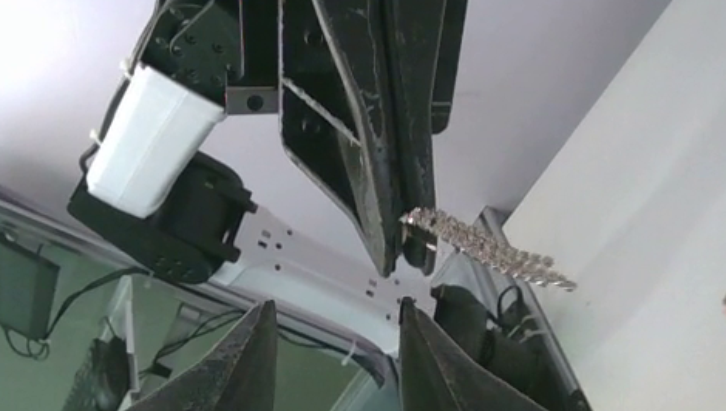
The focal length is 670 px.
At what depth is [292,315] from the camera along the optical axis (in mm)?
931

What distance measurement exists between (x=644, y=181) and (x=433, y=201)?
54.8cm

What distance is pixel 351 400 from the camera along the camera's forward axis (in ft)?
3.470

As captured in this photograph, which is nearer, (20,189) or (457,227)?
(457,227)

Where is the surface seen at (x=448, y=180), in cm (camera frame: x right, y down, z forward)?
(11.5, -3.4, 91.1)

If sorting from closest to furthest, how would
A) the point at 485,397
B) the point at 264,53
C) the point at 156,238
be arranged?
the point at 485,397 → the point at 264,53 → the point at 156,238

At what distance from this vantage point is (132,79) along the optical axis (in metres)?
0.397

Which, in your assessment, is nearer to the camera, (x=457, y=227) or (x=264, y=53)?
(x=457, y=227)

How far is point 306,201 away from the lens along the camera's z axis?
906 millimetres

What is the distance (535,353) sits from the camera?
669 millimetres

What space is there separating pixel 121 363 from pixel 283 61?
2.272 feet

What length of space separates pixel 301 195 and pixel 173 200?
0.396m

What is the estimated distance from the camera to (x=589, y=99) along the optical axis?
2.835 feet

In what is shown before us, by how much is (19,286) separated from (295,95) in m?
0.759

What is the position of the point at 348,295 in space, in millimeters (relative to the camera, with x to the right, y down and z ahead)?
(-13, 78, 574)

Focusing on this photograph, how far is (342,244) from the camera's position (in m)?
0.943

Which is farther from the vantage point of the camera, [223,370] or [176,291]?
[176,291]

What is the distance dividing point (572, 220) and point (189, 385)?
692mm

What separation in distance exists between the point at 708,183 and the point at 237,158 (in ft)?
1.800

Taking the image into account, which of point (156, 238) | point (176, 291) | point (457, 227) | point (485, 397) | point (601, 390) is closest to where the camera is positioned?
point (485, 397)

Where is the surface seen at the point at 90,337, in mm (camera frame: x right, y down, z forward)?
(-408, 197, 973)

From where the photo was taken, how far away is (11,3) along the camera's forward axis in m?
0.752

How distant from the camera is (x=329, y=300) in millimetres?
569
